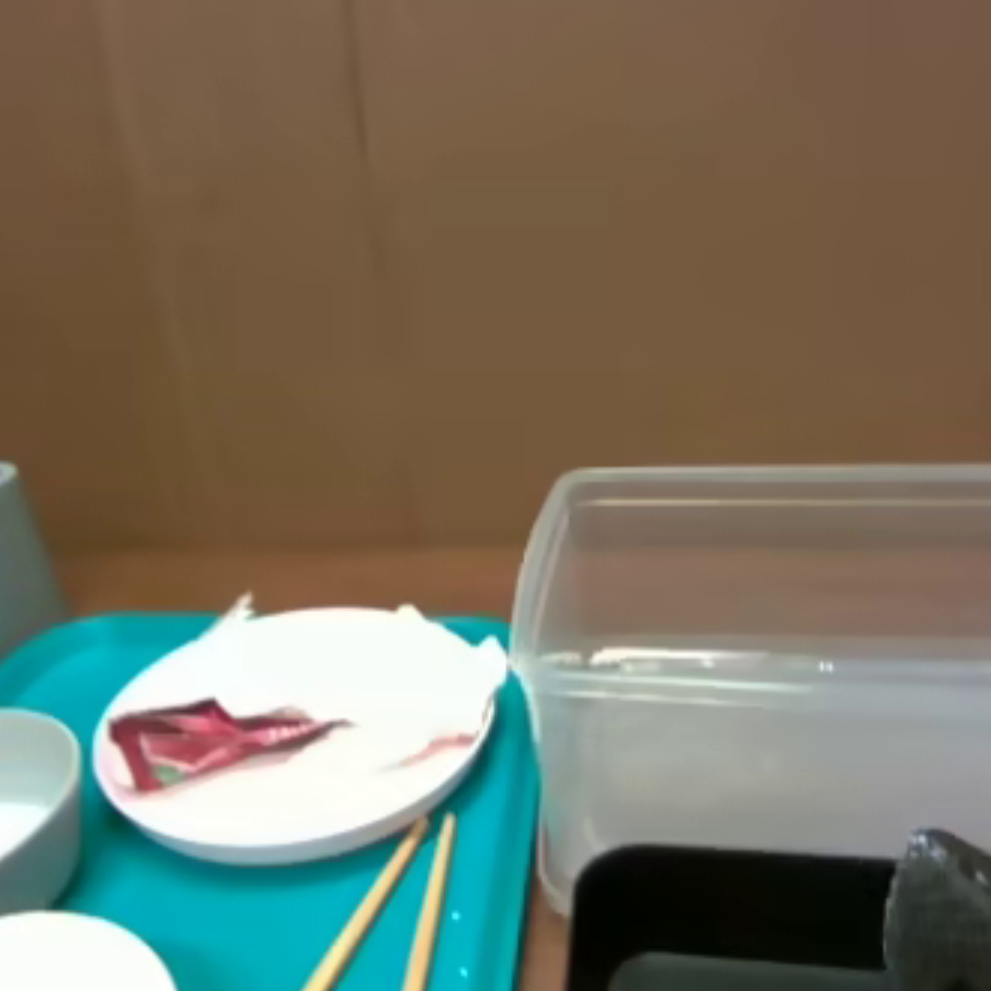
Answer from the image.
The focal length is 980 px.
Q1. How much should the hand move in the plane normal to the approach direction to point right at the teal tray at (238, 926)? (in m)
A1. left by 0.069 m; down by 0.215 m

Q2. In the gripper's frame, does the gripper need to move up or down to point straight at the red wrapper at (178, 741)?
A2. down

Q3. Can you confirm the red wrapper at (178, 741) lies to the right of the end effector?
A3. no

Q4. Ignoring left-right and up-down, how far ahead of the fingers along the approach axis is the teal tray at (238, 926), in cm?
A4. about 19.3 cm

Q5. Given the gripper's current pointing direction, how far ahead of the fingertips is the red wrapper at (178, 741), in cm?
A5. about 27.5 cm

